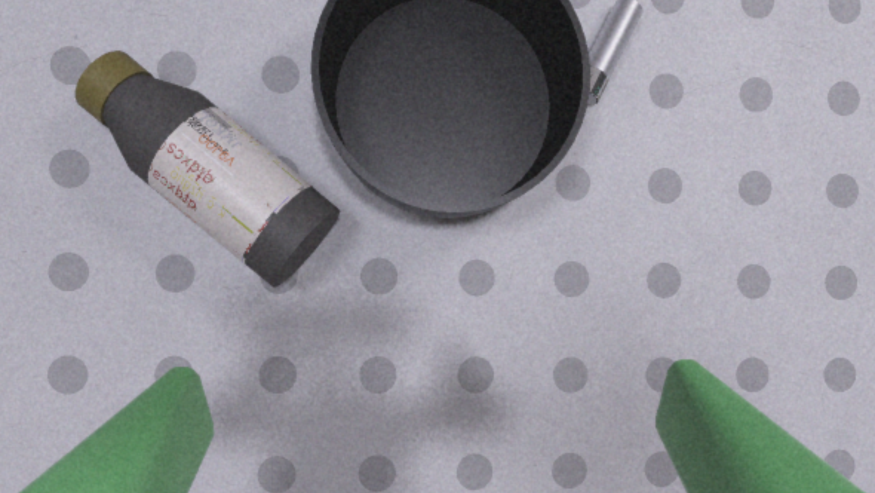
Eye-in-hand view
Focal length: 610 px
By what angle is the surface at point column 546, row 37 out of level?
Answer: 85 deg
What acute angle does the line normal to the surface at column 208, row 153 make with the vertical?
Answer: 12 deg
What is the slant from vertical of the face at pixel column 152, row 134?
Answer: 80 deg
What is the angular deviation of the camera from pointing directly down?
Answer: 7 deg
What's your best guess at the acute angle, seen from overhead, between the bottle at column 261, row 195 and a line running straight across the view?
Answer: 40 deg
